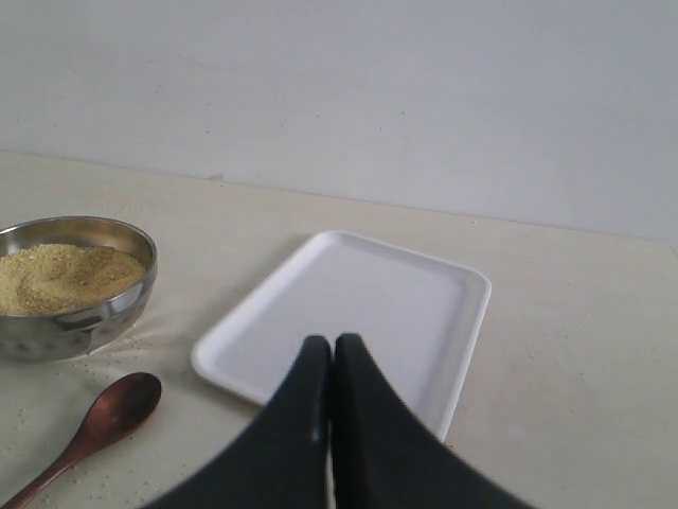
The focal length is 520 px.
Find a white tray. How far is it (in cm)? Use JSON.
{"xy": [415, 306], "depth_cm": 49.1}
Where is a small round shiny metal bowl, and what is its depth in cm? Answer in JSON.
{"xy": [74, 333], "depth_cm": 35.3}
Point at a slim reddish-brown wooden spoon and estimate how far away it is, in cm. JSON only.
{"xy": [128, 402], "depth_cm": 35.2}
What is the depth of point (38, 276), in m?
0.413
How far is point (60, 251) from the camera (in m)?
0.442
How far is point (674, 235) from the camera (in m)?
0.664
